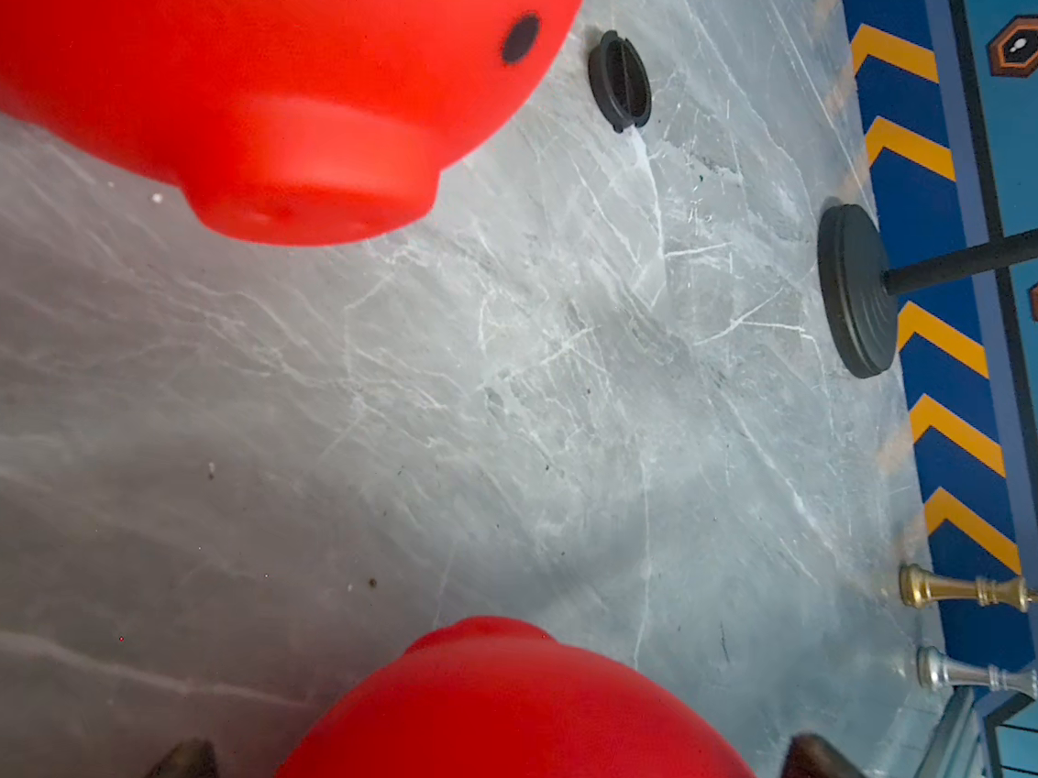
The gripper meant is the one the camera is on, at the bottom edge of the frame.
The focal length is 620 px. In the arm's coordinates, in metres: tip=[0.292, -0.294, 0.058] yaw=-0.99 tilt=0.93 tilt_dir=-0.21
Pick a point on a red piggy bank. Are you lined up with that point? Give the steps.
Red piggy bank: pixel (280, 47)
Going straight down, the gripper lands at: (503, 773)
Offset right in the picture ≈ -0.046 m
Offset up in the picture ≈ 0.084 m
Picture right, in the arm's axes = (cos(yaw), sin(yaw)) = (cos(-0.99), sin(-0.99)) = (0.549, -0.836)
Picture up, in the arm's axes = (-sin(yaw), cos(yaw)) = (0.836, 0.549)
Move = offset right * picture right + offset up * picture up = -0.046 * (0.549, -0.836) + 0.084 * (0.836, 0.549) = (0.045, 0.085) m
Goal = tip + move = (0.292, -0.294) + (0.045, 0.085) = (0.337, -0.209) m
Distance to move = sqrt(0.045^2 + 0.085^2) = 0.096 m
Lined up (within 0.02 m)? 0.096 >= 0.02, so no
